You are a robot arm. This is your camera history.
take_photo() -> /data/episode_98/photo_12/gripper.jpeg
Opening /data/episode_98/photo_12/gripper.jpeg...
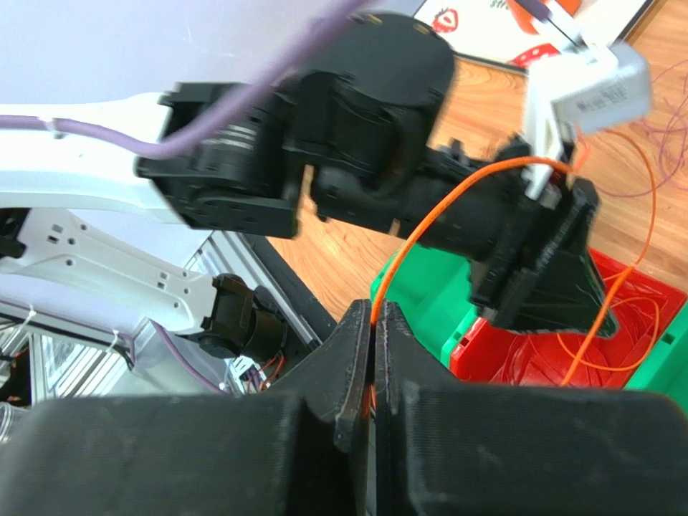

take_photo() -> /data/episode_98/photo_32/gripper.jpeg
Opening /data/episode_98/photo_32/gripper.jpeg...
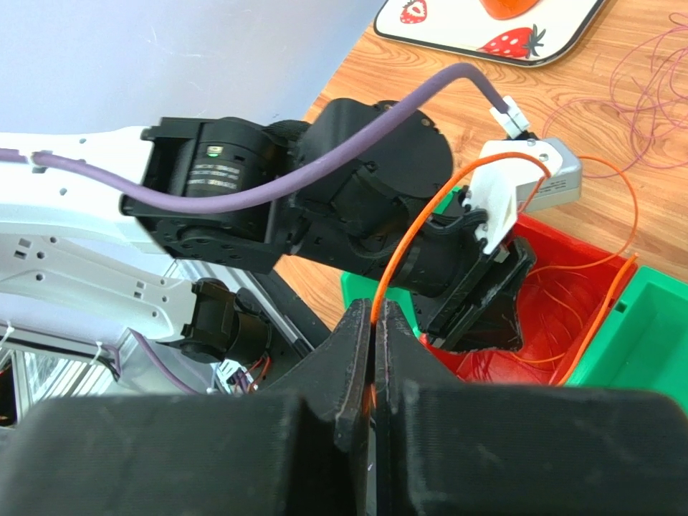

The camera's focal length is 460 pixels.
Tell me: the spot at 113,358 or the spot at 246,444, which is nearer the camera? spot at 246,444
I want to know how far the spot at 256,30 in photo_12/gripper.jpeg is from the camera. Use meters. 0.720
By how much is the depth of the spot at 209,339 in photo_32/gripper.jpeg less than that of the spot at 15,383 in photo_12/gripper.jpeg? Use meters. 0.685
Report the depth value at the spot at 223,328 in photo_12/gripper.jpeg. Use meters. 0.527
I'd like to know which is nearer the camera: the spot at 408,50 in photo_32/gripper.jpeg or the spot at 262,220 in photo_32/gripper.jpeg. spot at 262,220 in photo_32/gripper.jpeg
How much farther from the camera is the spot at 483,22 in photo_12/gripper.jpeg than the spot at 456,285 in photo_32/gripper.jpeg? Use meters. 0.357
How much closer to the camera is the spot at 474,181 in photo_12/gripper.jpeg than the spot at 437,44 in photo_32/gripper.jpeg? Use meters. 0.401
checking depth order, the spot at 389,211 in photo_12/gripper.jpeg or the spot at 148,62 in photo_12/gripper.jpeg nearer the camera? spot at 389,211 in photo_12/gripper.jpeg
